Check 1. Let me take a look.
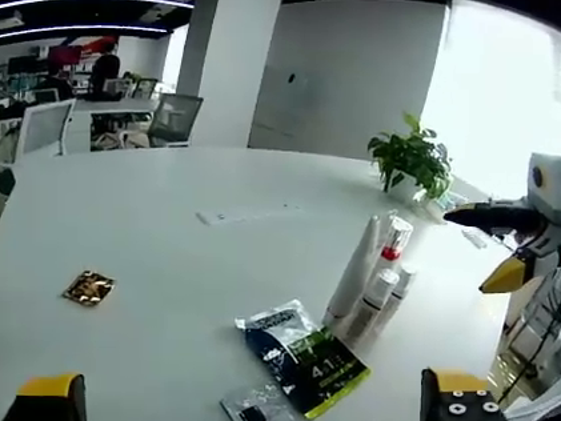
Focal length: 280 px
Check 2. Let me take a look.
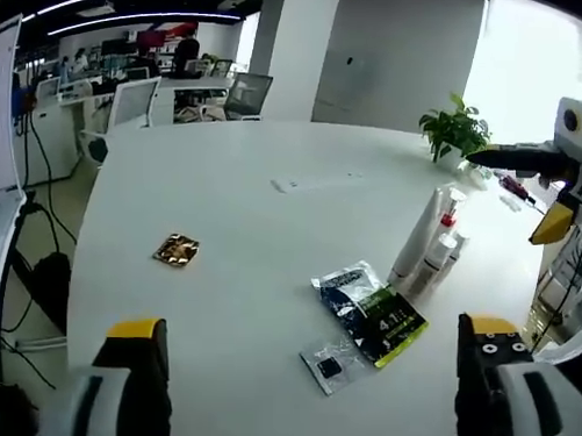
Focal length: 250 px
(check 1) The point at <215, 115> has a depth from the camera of 2745 mm.
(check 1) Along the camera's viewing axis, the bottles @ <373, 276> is 332 mm out.
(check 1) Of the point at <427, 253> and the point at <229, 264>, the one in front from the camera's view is the point at <229, 264>.
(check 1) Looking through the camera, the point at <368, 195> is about 1063 mm away.
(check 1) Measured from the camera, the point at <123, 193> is 590 mm away.
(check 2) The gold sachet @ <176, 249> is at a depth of 354 mm.
